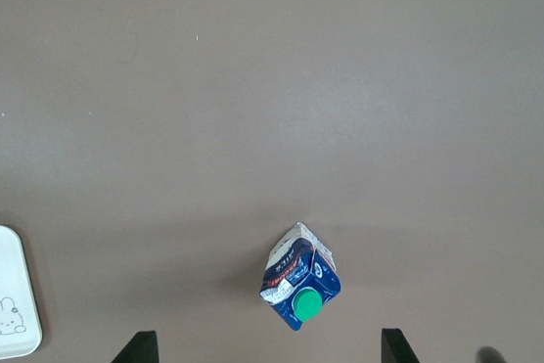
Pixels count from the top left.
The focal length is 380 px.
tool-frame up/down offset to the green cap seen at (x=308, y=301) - 0.08m down.
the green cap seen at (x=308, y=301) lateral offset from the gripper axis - 0.03m right.
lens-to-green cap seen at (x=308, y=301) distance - 0.42m.
